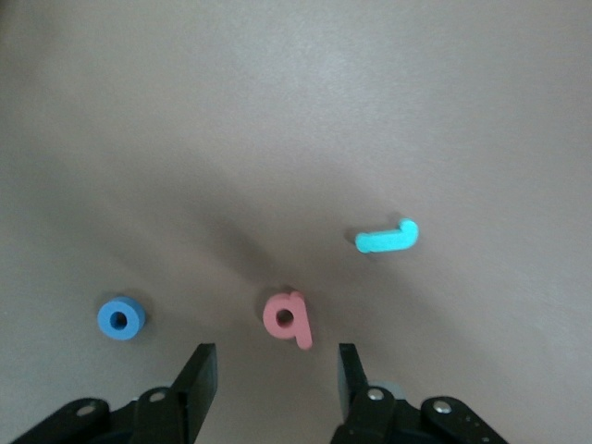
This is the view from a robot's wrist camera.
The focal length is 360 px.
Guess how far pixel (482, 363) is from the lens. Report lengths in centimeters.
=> 21.0
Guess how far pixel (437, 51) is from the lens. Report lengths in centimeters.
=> 17.8
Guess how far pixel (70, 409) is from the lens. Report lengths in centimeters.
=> 10.4
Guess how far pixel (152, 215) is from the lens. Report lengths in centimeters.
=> 20.1
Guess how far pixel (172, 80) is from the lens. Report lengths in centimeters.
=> 18.6
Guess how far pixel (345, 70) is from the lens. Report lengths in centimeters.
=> 18.2
